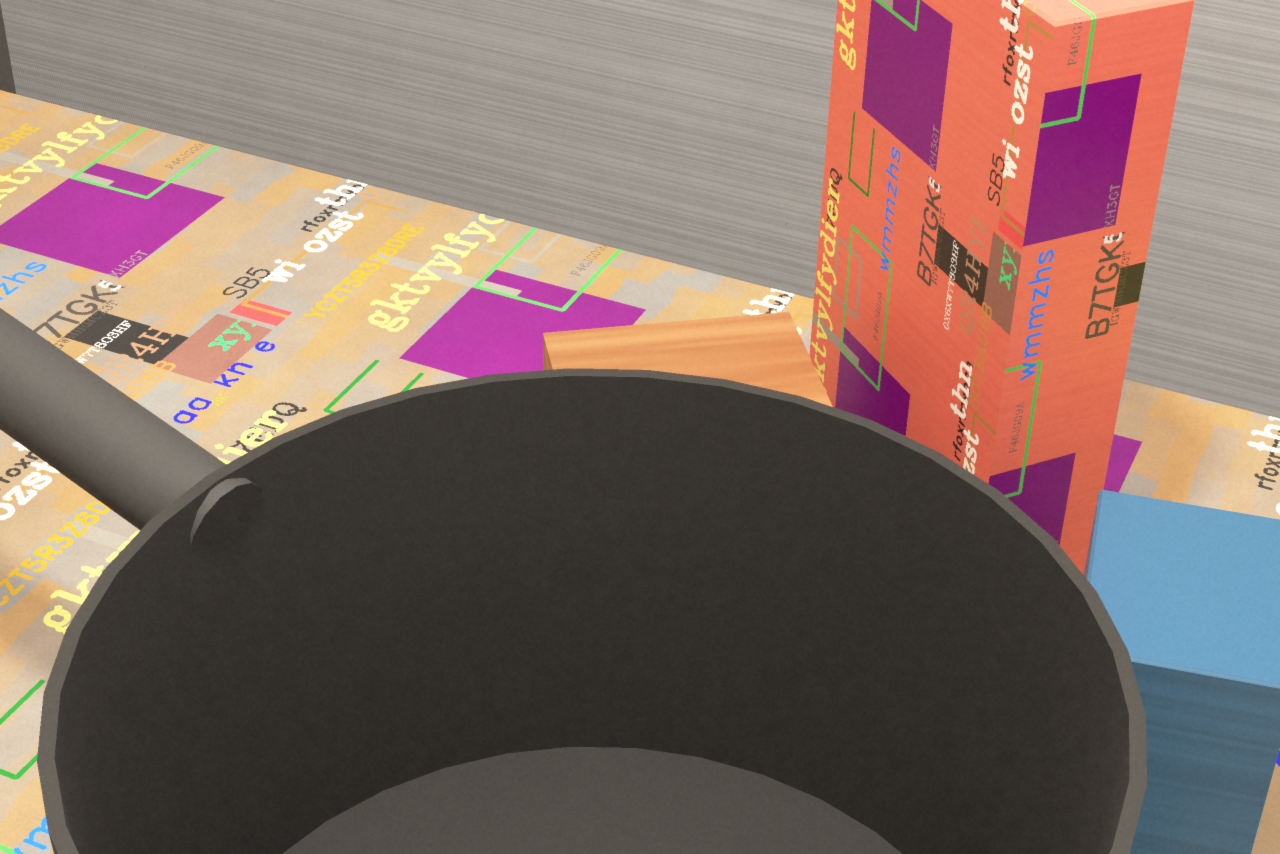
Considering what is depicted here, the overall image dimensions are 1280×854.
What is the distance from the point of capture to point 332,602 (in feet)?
1.535

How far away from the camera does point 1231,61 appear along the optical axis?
2.599ft

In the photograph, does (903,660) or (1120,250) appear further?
(1120,250)

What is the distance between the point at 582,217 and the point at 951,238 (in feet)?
1.526

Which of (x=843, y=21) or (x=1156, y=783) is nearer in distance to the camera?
(x=1156, y=783)

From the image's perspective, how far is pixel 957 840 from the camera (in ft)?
1.551

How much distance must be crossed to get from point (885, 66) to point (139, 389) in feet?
0.874

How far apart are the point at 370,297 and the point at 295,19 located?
1.061 ft

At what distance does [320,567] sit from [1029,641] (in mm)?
156

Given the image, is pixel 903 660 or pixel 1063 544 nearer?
pixel 903 660

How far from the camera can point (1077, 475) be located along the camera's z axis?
0.541 meters

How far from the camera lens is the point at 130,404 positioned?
1.448 ft

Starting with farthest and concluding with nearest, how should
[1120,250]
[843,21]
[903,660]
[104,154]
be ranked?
[104,154] > [843,21] > [1120,250] > [903,660]

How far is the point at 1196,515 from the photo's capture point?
494mm

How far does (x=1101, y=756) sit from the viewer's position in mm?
393

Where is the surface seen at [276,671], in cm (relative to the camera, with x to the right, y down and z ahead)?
(-8.1, 5.5, 46.4)

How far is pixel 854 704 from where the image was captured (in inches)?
19.12

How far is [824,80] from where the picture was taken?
873 millimetres

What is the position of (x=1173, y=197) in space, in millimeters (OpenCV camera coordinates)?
(215, -92, 832)

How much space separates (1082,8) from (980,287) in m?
0.078

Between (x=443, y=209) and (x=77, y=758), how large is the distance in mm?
393

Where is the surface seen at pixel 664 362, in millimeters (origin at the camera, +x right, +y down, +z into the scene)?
(7, -17, 560)

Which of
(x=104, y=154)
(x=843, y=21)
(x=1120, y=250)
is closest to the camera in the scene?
(x=1120, y=250)
